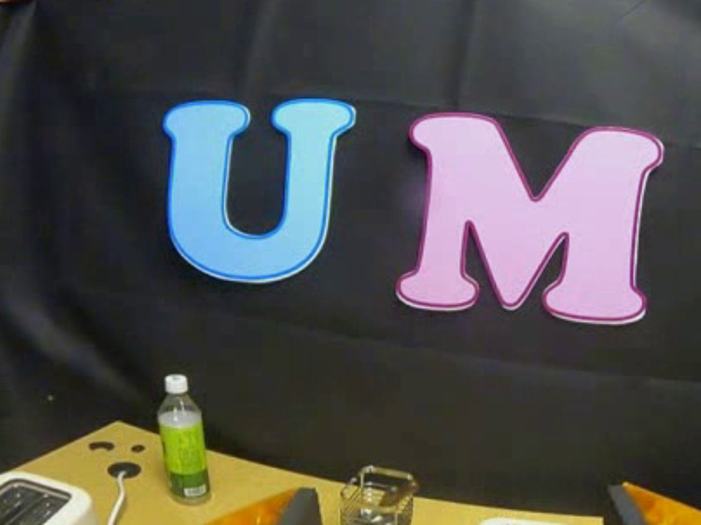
### Does the camera see point (314, 470) at a greater distance than the green-labelled bottle seen at (184, 437)? Yes or no?
yes

### what depth is point (458, 28) at
Round it.
about 74 centimetres

### Is point (594, 304) nearer the camera than point (7, 194) is? Yes or no?
yes

